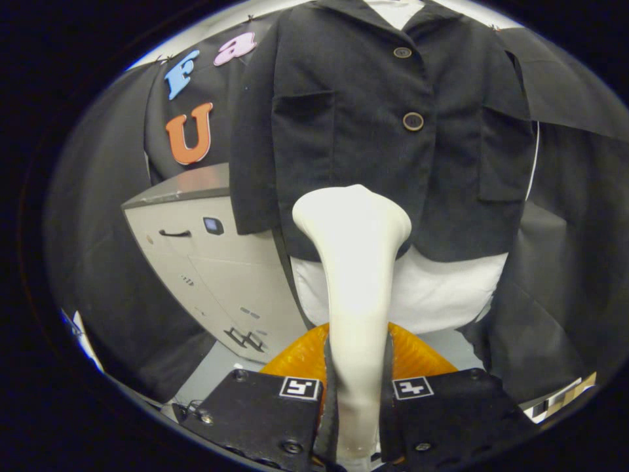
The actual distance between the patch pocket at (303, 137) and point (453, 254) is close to 274 mm.
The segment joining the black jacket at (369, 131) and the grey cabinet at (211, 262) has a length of 426 mm.
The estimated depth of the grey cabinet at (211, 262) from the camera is 439 mm.
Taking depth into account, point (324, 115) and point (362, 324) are 252 mm apart.
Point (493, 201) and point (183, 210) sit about 538 mm from each other.
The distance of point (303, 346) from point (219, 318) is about 689 mm.
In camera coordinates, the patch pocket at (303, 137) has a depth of 240 mm.
